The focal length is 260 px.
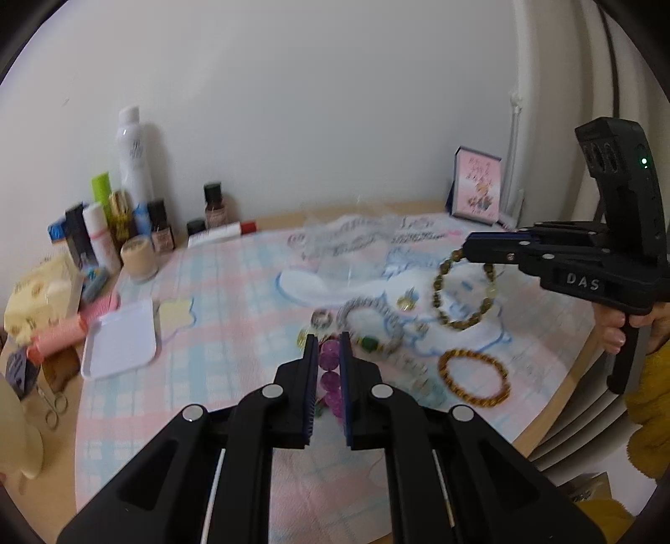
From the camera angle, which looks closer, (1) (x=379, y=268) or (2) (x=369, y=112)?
(1) (x=379, y=268)

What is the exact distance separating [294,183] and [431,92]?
1.282 ft

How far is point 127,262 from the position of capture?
0.250 m

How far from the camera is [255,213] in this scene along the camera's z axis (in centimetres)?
45.8

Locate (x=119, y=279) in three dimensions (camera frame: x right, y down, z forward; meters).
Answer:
(-0.301, -0.002, 0.274)

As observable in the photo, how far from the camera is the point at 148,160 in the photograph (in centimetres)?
31.5

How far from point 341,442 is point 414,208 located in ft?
1.655

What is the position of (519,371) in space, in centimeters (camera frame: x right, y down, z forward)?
(17.7, 8.5, 18.5)

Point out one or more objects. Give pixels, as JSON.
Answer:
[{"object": "table", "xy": [55, 494]}]

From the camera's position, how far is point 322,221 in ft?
1.448

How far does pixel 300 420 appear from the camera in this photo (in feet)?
0.233

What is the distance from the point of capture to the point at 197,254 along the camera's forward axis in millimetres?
329

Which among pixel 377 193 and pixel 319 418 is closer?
pixel 319 418

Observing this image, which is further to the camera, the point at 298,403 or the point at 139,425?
the point at 139,425

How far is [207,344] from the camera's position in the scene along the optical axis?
0.206 meters

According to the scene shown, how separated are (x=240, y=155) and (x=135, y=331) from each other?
12.96 inches

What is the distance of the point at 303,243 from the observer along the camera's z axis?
36.6cm

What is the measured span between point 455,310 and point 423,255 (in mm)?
126
